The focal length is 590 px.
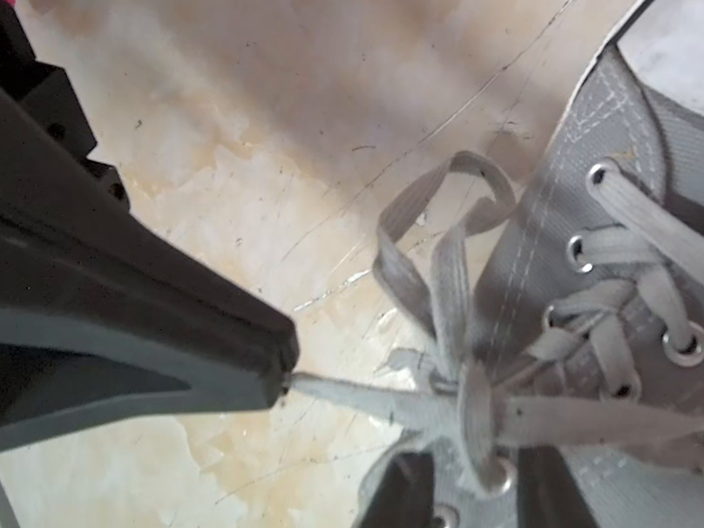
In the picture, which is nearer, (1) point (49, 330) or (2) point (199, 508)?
(1) point (49, 330)

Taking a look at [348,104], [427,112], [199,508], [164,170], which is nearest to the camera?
[427,112]

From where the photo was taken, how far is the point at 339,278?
0.228m

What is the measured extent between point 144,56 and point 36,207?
0.699 feet

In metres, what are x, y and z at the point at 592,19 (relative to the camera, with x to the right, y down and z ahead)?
(0.075, -0.071, 0.165)

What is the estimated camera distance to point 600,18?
0.534 feet

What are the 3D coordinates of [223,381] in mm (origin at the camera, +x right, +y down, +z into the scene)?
(-23, 20, 125)

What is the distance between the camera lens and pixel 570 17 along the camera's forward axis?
0.554ft

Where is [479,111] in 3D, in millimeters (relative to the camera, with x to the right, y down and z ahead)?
(44, -49, 190)

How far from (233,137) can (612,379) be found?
0.635 ft

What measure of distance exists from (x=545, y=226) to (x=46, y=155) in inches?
4.23

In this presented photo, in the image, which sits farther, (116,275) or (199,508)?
(199,508)

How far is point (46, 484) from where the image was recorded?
1.108ft

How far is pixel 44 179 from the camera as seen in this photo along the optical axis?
12.4 cm

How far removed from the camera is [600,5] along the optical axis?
0.534 ft

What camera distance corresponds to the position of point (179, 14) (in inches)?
11.52

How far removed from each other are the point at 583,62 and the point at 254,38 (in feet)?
0.496

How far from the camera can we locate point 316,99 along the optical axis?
0.775 ft

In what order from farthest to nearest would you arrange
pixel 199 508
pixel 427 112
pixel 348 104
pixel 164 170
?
pixel 164 170 > pixel 199 508 > pixel 348 104 > pixel 427 112

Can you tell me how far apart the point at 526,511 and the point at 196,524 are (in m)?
0.211

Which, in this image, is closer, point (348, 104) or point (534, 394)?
point (534, 394)

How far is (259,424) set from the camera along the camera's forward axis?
0.250 m

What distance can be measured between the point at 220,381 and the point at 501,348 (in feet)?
0.206
